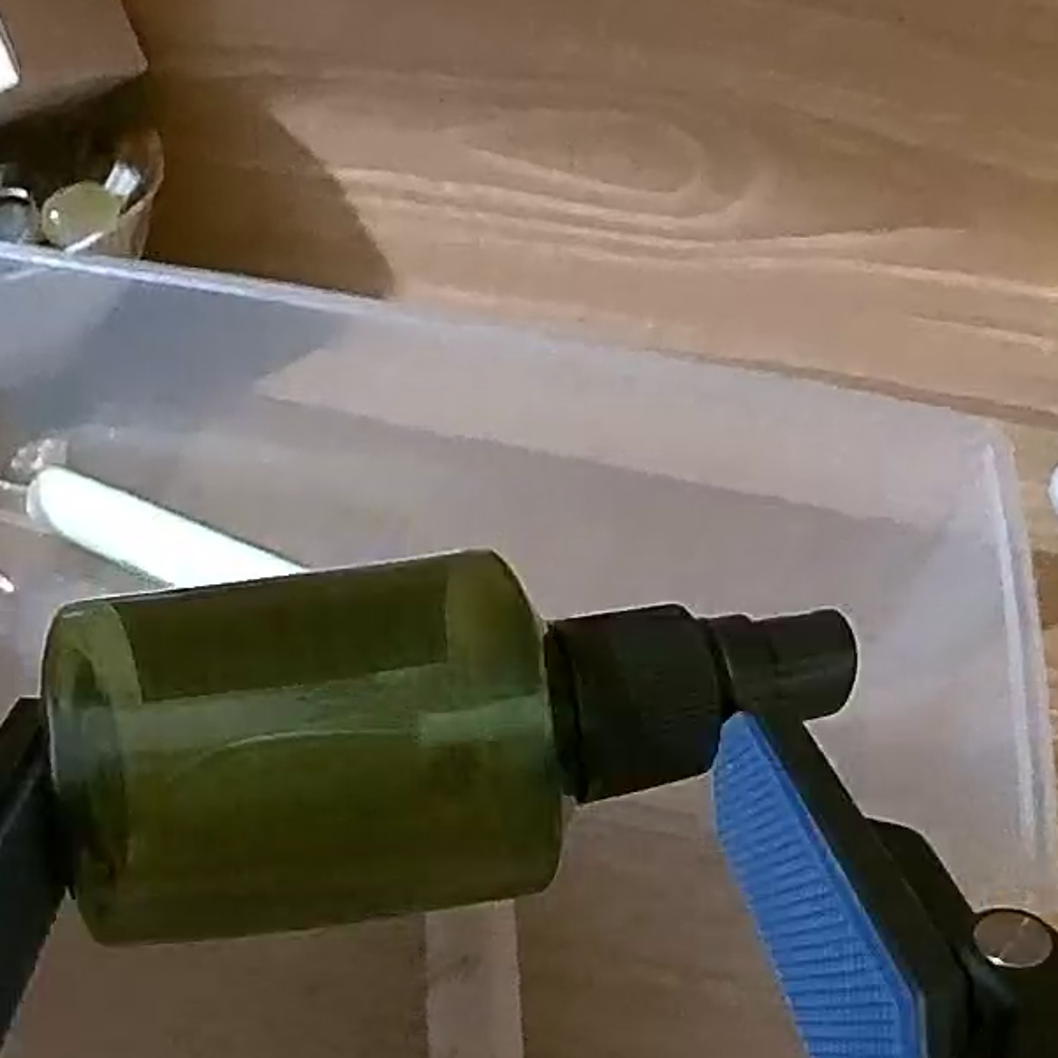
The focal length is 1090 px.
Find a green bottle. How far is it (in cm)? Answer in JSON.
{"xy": [342, 745], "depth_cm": 10.4}
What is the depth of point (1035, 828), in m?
0.118
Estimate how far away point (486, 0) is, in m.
0.277
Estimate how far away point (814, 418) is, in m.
0.189
